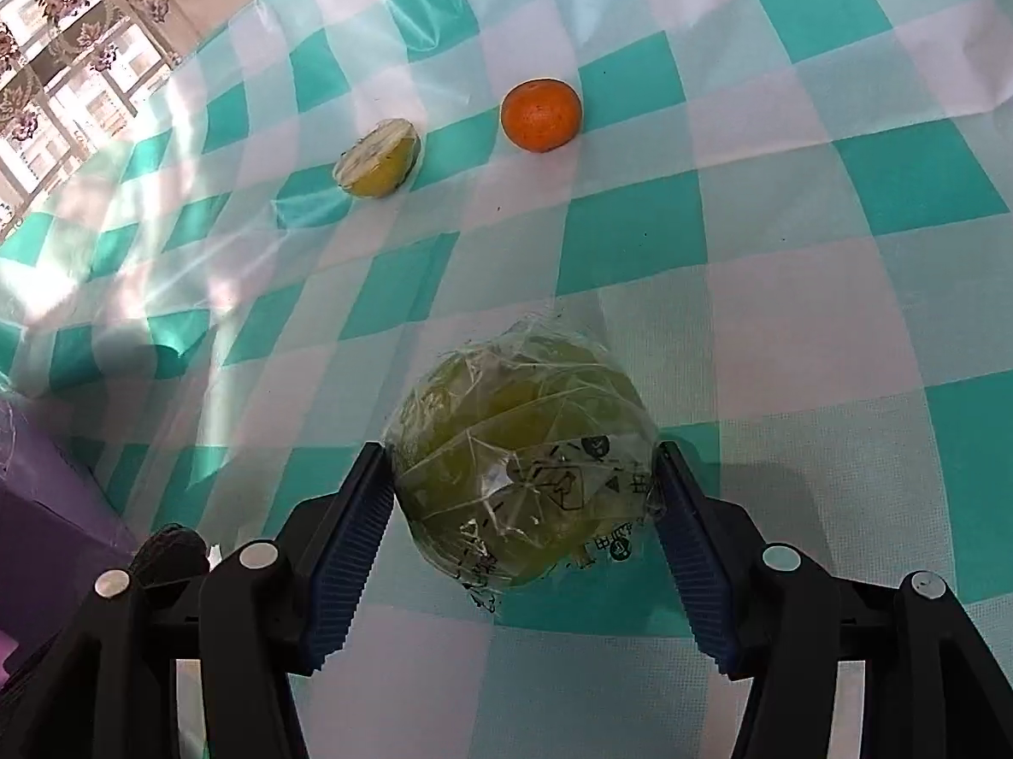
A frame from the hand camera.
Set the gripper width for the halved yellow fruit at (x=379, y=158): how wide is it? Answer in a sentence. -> The width across the halved yellow fruit at (x=379, y=158) works out to 5.9 cm.
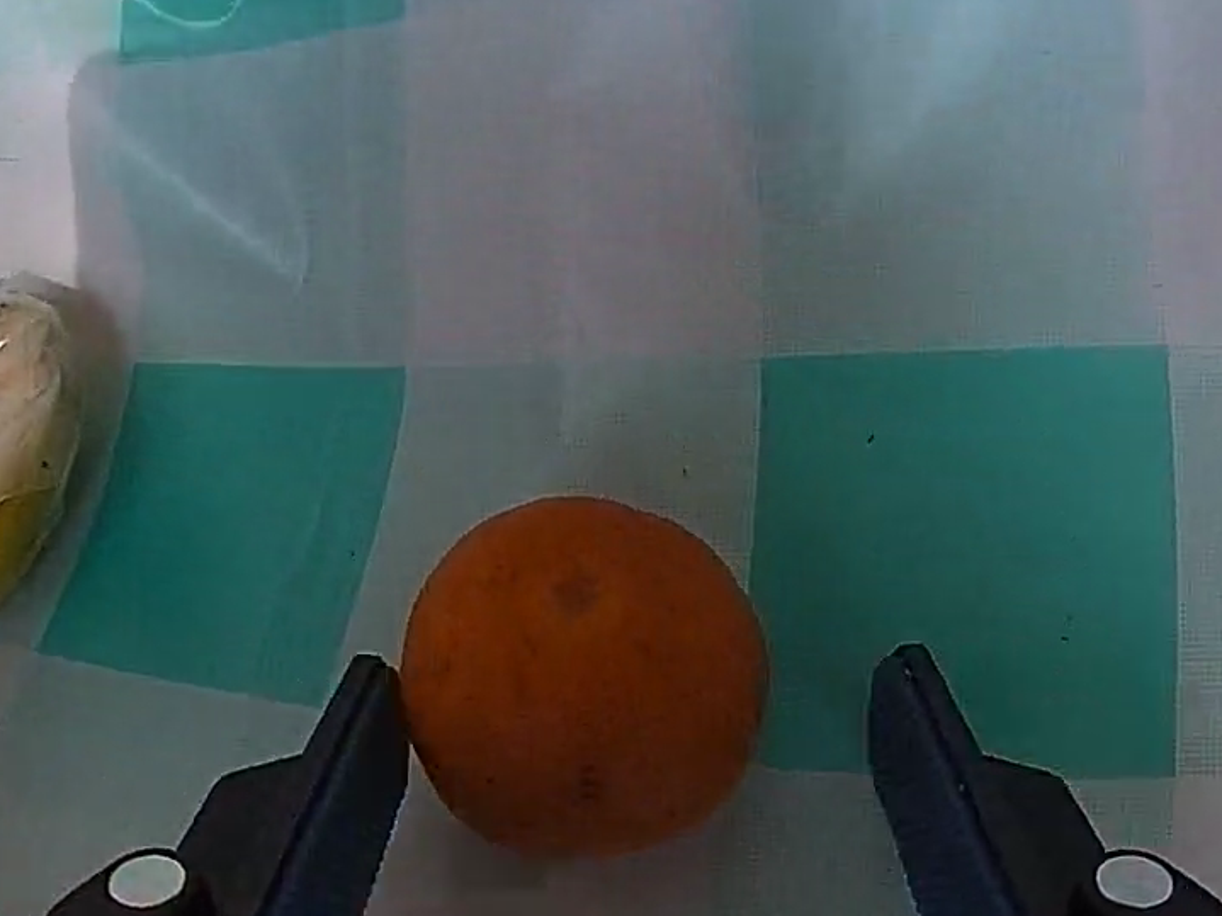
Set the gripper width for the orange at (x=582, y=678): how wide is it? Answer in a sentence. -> The width across the orange at (x=582, y=678) works out to 4.0 cm.
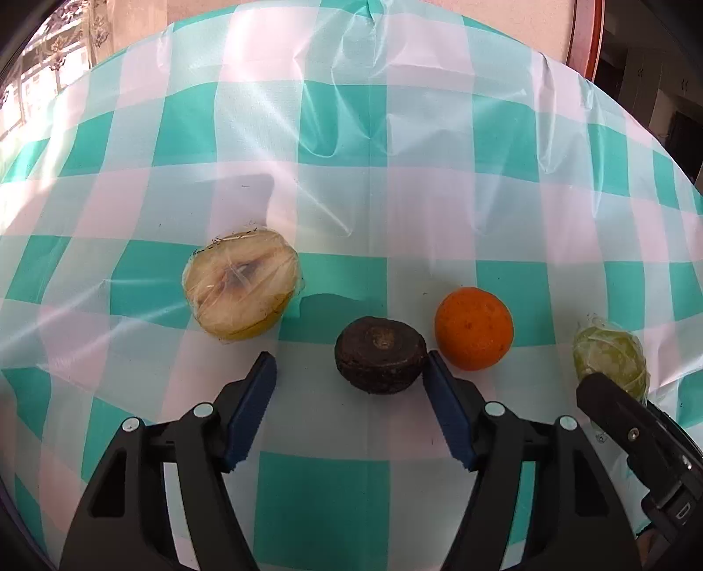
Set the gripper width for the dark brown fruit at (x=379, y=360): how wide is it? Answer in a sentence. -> The width across the dark brown fruit at (x=379, y=360) works out to 3.8 cm.
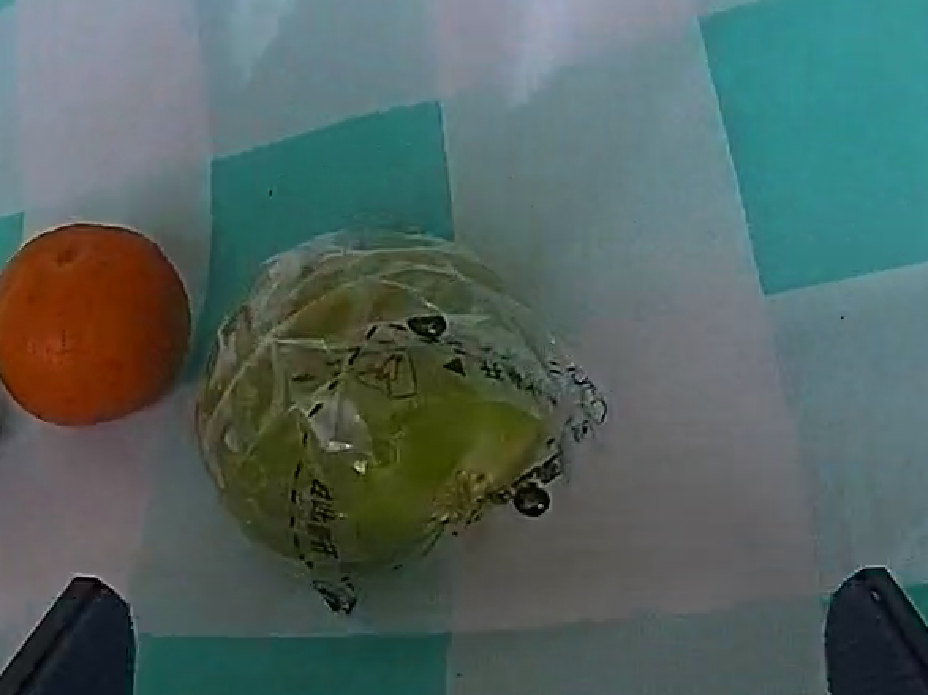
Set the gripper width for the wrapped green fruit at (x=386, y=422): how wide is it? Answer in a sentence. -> The width across the wrapped green fruit at (x=386, y=422) works out to 5.7 cm.
